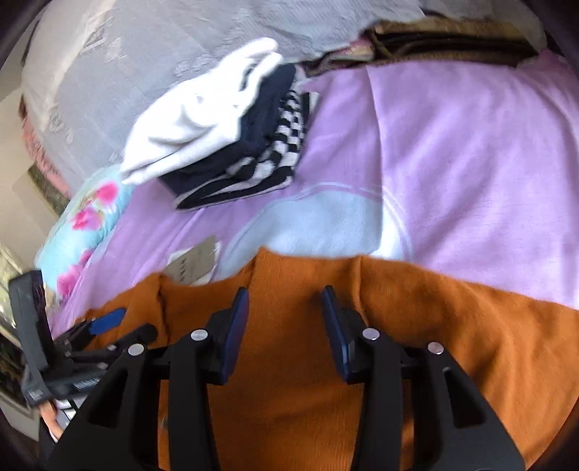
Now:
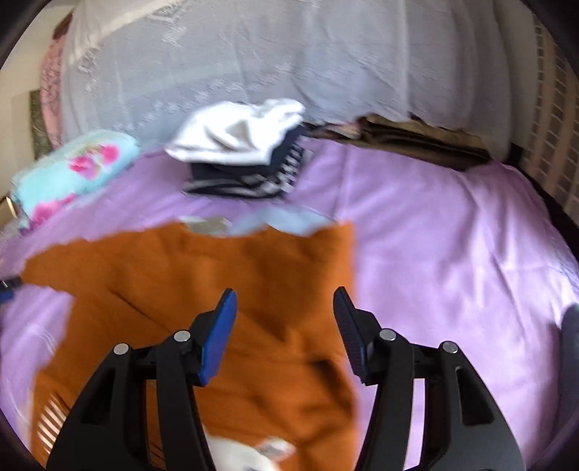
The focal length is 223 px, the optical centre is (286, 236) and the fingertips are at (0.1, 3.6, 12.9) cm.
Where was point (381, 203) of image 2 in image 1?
[447, 139]
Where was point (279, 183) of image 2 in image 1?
[278, 157]
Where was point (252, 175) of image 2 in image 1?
[238, 161]
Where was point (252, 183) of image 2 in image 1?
[237, 172]
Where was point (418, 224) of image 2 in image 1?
[513, 168]
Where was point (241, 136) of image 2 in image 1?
[184, 123]
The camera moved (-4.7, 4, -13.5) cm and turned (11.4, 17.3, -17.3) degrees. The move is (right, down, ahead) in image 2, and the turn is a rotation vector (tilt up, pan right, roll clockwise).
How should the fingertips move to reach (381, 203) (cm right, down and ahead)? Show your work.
In image 1: (447, 139)
Lens distortion: too large to triangulate
Depth ~ 32.9 cm
Right of the camera ~ 15.1 cm
Down from the camera ~ -5.3 cm
Offset = (right, down, depth) - fingertips = (15.1, -5.3, 32.9) - (0.1, 3.6, 12.9) = (15.0, -8.9, 20.0) cm
Between the fingers? no
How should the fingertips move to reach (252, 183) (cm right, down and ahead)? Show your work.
In image 1: (237, 172)
Lens distortion: small
Corrected for the turn = (237, 172) rotated by (-11.4, -17.3, 17.3) degrees = (181, 191)
Shift in x = 181 - 252 = -71 px
Pixels from centre = 181 - 286 = -105 px
Depth = (focal length * move right - pixels from centre * move ahead) / shift = (223 * (-4.7) - (-105) * (-13.5)) / (-71) = (-1048.1 - 1417.5) / (-71) = -2465.6 / (-71) = 34.7 cm
Right of the camera ~ -5.5 cm
Down from the camera ~ -8.6 cm
Offset = (right, down, depth) - fingertips = (-5.5, -8.6, 34.7) - (0.1, 3.6, 12.9) = (-5.6, -12.2, 21.8) cm
Between the fingers? no
